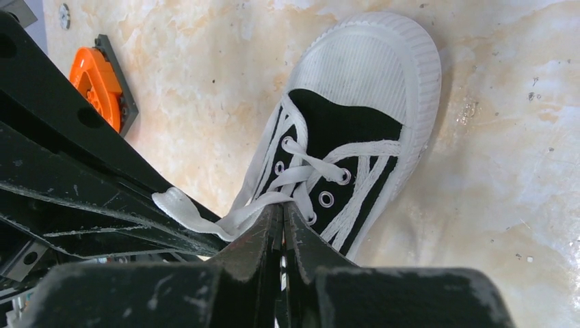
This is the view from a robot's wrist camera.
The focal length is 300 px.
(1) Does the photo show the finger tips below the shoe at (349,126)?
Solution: Yep.
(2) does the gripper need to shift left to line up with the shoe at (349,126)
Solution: nope
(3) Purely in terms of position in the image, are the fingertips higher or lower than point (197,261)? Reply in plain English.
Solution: The fingertips are higher in the image.
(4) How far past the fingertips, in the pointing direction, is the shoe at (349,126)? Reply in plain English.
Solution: Along the gripper's pointing direction, the shoe at (349,126) lies ahead of the fingertips by 3.4 centimeters.
